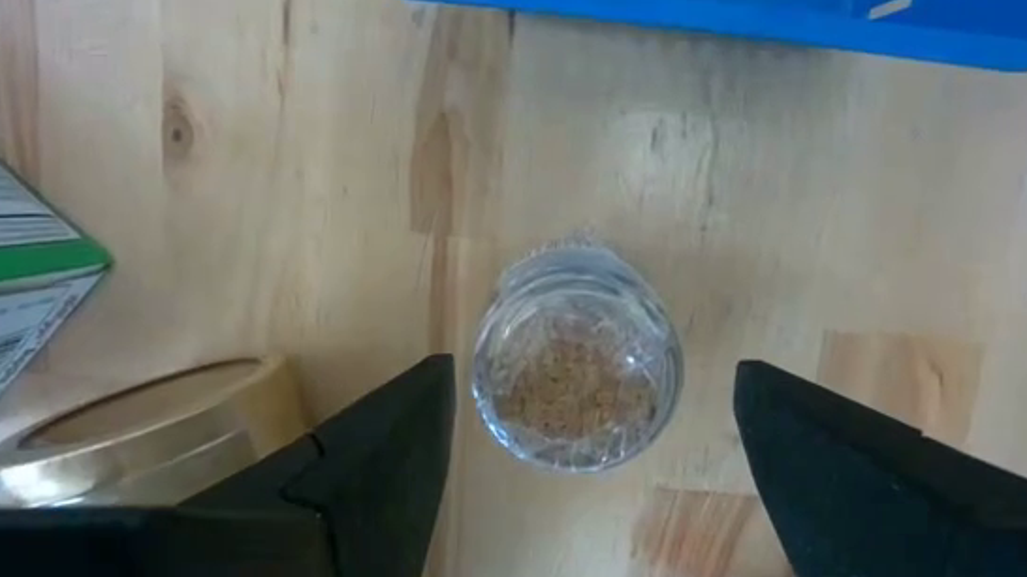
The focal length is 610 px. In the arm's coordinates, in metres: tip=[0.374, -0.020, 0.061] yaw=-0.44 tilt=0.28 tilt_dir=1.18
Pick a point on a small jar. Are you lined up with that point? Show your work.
Small jar: pixel (578, 359)
Spot straight below the gripper: (597, 382)
Offset right in the image ~ -0.005 m
Offset up in the image ~ 0.008 m
Image right, in the arm's axes = (cos(yaw), sin(yaw)) = (cos(-0.44), sin(-0.44)) = (0.905, -0.426)
Image up, in the arm's axes = (-sin(yaw), cos(yaw)) = (0.426, 0.905)
Move = offset right * image right + offset up * image up = -0.005 * (0.905, -0.426) + 0.008 * (0.426, 0.905) = (-0.001, 0.009) m
Target = tip + move = (0.374, -0.020) + (-0.001, 0.009) = (0.373, -0.011) m
Distance to move = sqrt((-0.001)**2 + 0.009**2) = 0.009 m
Lined up (within 0.02 m)? 0.009 < 0.02, so yes
